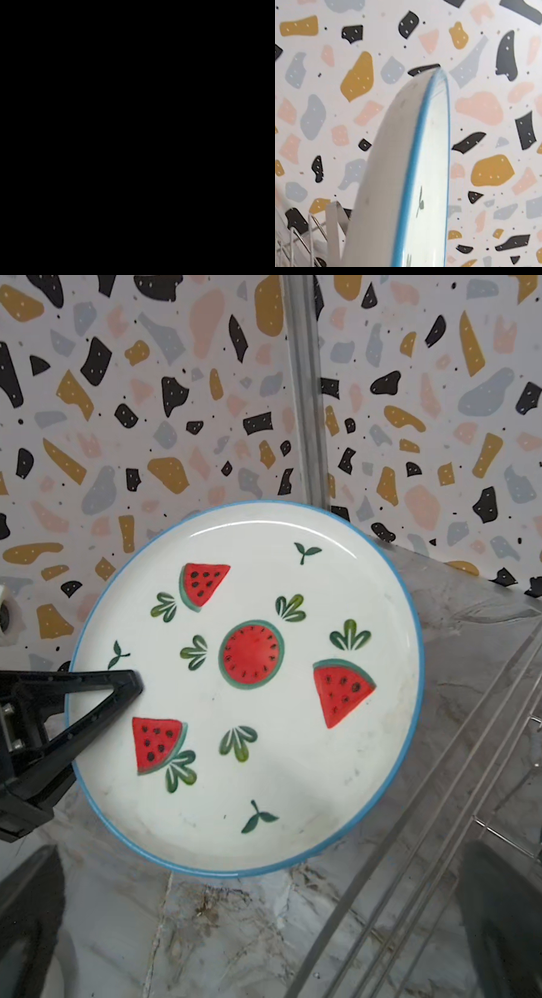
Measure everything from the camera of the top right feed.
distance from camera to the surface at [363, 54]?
It's 522 millimetres away.
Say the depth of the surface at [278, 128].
It's about 530 millimetres away.
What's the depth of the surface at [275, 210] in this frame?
Somewhere near 516 millimetres.
